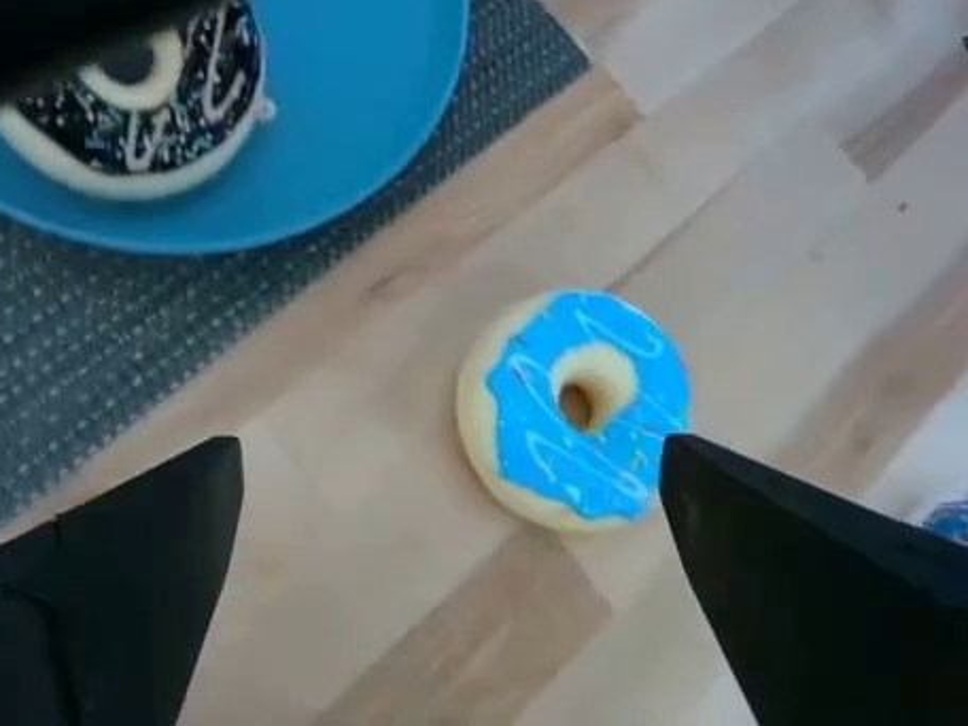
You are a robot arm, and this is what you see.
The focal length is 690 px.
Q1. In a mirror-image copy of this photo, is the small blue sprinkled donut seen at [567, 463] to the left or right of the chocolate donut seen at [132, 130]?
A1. left

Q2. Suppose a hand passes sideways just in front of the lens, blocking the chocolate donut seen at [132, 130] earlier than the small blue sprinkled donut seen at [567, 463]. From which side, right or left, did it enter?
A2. left

